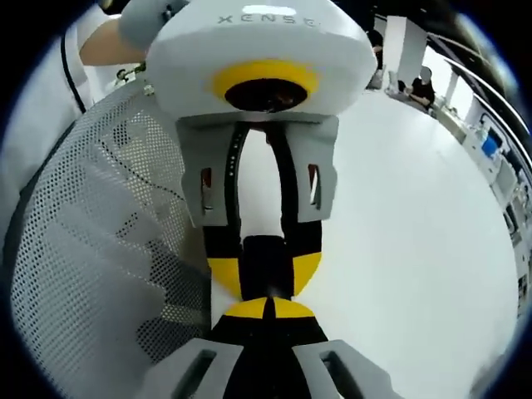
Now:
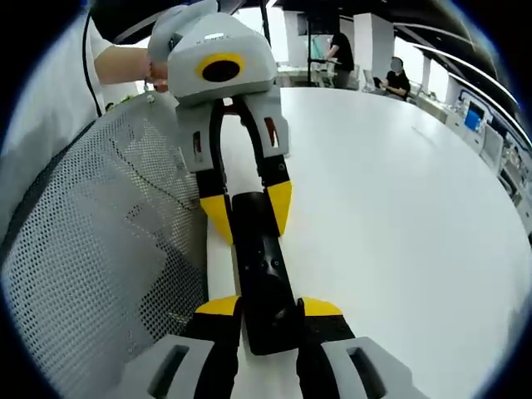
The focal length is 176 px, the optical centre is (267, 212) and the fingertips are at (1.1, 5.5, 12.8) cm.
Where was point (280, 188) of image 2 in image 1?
[308, 258]
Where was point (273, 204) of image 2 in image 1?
[294, 270]
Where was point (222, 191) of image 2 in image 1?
[236, 251]
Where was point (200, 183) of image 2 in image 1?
[208, 238]
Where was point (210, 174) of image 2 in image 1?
[222, 230]
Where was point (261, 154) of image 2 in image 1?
[294, 216]
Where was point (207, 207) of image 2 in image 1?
[214, 266]
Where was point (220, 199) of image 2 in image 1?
[233, 261]
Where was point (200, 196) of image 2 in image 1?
[207, 258]
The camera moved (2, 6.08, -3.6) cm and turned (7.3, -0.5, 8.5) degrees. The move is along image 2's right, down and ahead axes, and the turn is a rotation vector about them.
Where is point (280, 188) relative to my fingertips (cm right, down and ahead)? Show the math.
Match in image 1: (308, 258)
Lens distortion: small
With the camera's turn undone = (308, 258) rotated by (-7.3, 0.5, -8.5) degrees = (320, 276)
Shift in y = 276 - 188 = 88 px
Pixels from centre = 276 - 212 = 64 px
Depth = (focal length × move down - pixels from centre × move ahead) / shift = (176 × 6.08 - 64 × (-3.6)) / 88 = (1070.08 - (-230.4)) / 88 = 1300.48 / 88 = 14.8 cm
Right of the camera = (x - centre x) × depth / focal length = (280 - 267) × 14.8 / 176 = 1.1 cm
Down from the camera = (y - centre y) × depth / focal length = (188 - 212) × 14.8 / 176 = -2.0 cm
From the fingertips = (right, down, depth) - fingertips = (1.1, -2.0, 14.8) - (1.1, 5.5, 12.8) = (0.0, -7.5, 2.0) cm
If I closed now, would that point be between the fingertips? no
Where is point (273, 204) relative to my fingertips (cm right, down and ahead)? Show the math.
Match in image 1: (294, 270)
Lens distortion: small
With the camera's turn undone = (294, 270) rotated by (-7.3, 0.5, -8.5) degrees = (307, 291)
Shift in y = 291 - 204 = 87 px
Pixels from centre = 291 - 212 = 79 px
Depth = (focal length × move down - pixels from centre × move ahead) / shift = (176 × 6.08 - 79 × (-3.6)) / 87 = (1070.08 - (-284.4)) / 87 = 1354.48 / 87 = 15.6 cm
Right of the camera = (x - centre x) × depth / focal length = (273 - 267) × 15.6 / 176 = 0.5 cm
Down from the camera = (y - centre y) × depth / focal length = (204 - 212) × 15.6 / 176 = -0.7 cm
From the fingertips = (right, down, depth) - fingertips = (0.5, -0.7, 15.6) - (1.1, 5.5, 12.8) = (-0.6, -6.2, 2.8) cm
If I closed now, would that point be between the fingertips? no
